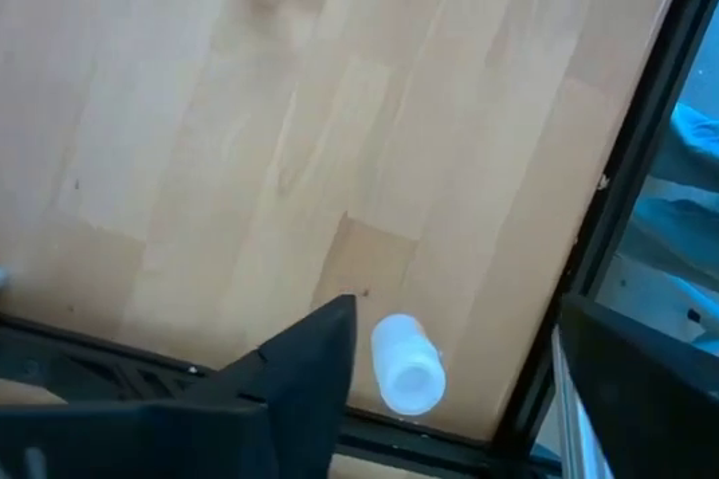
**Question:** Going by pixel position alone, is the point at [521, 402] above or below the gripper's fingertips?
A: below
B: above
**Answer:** A

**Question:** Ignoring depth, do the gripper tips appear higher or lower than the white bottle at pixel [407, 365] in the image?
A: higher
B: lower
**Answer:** A

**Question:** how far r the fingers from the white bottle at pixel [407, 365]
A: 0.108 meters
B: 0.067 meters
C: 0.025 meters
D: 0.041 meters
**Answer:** A

